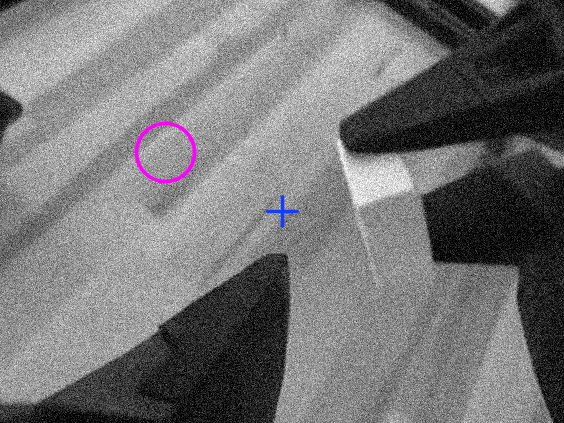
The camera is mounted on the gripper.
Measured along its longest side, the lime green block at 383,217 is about 3 cm.
